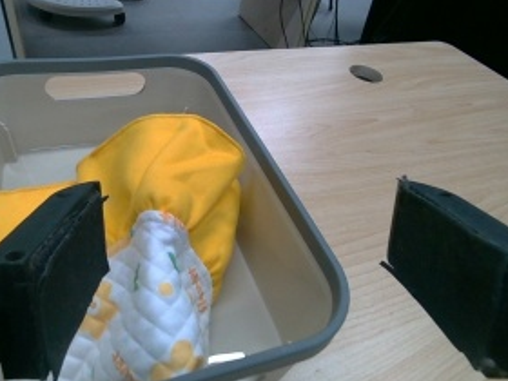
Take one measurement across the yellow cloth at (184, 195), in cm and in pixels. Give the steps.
Real size ≈ 11.0 cm
Edges: (94, 151), (237, 222)
Size in the image = √((237 - 94)² + (222 - 151)²) = 160 px
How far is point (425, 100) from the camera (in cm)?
53.2
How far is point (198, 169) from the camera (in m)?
0.234
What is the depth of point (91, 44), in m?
1.614
